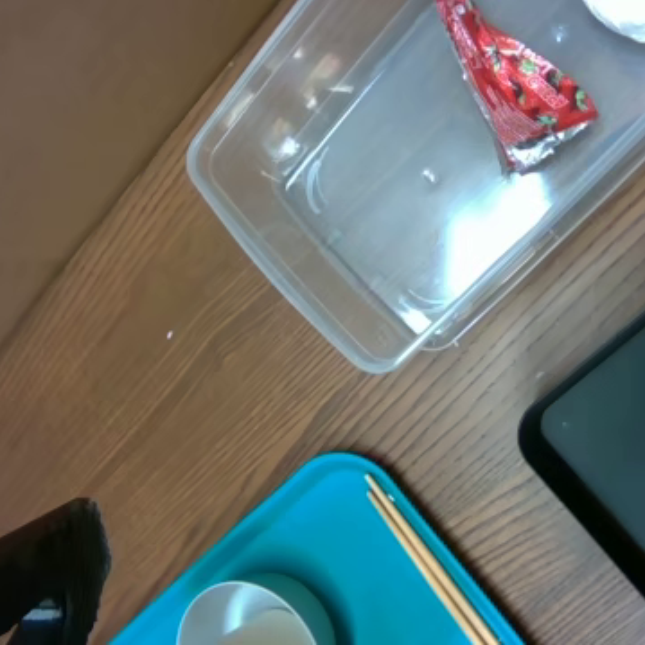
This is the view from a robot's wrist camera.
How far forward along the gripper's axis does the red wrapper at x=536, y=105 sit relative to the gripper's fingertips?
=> 31.2 centimeters or so.
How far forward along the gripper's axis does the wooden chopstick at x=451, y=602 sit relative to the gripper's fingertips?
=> 21.2 centimeters or so.
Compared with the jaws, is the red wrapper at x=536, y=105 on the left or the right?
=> Going by the photo, right.
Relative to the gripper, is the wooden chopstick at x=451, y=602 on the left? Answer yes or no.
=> No
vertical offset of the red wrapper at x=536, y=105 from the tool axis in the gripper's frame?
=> It's 4.2 centimeters up.
